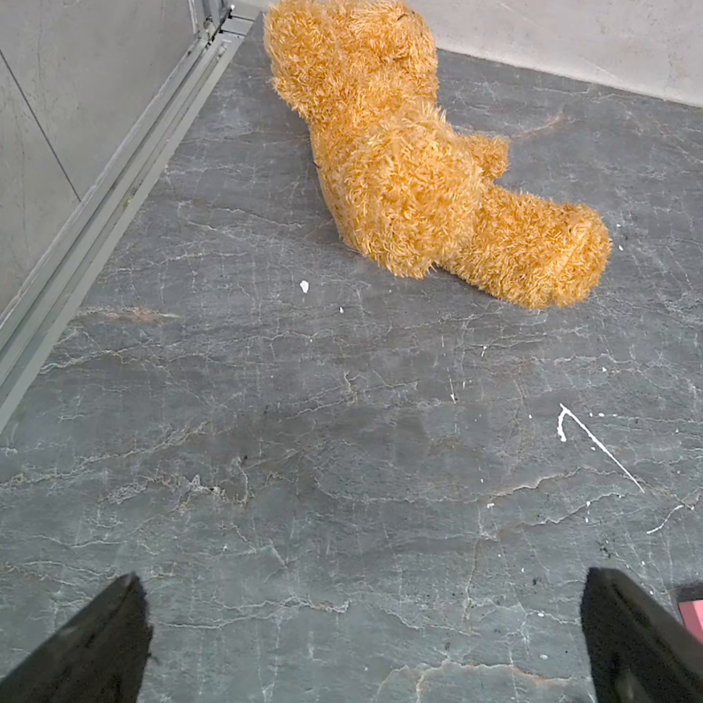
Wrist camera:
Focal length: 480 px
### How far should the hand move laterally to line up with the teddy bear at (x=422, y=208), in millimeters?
From here, 24mm right.

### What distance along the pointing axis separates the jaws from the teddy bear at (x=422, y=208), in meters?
Approximately 0.16m.

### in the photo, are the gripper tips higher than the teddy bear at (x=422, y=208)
No.

